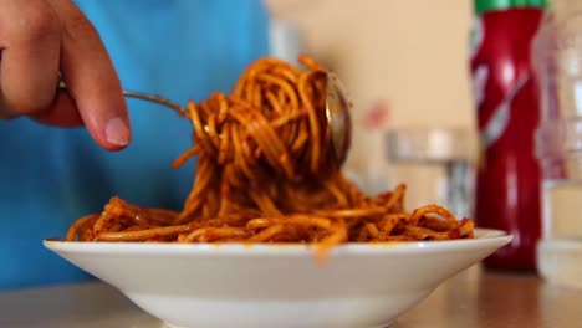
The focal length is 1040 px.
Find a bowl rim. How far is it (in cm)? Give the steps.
Pixel: (285, 247)
Endpoints: (50, 247), (512, 236)
Apparent span = √((512 − 50)² + (247 − 236)²) = 462 px
Real span ≈ 23.0 cm
Depth = focal length × real span ÷ apparent span = 1040 × 23.0 ÷ 462 = 51.8 cm
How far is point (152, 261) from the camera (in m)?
0.521
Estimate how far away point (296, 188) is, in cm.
74.4
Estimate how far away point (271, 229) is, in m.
0.548
